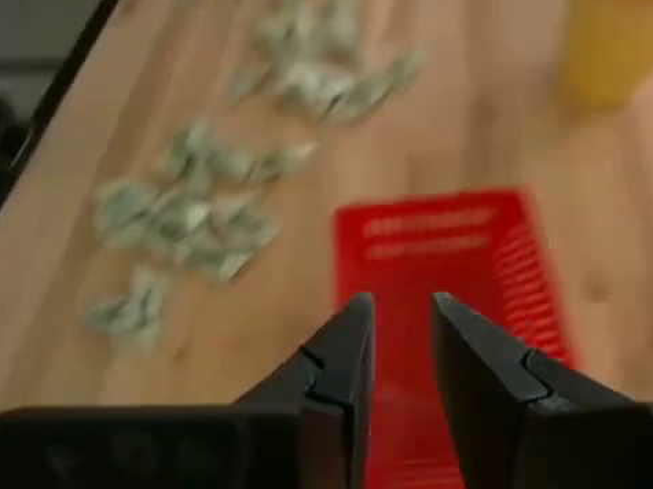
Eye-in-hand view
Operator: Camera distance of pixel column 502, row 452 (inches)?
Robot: About 2.6 in
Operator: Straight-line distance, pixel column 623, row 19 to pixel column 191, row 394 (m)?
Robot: About 0.354 m
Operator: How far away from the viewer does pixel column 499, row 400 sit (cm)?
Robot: About 6.6 cm
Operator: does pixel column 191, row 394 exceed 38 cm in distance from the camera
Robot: No
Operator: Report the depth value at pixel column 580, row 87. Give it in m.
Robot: About 0.323 m
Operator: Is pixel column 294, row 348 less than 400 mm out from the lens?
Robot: Yes
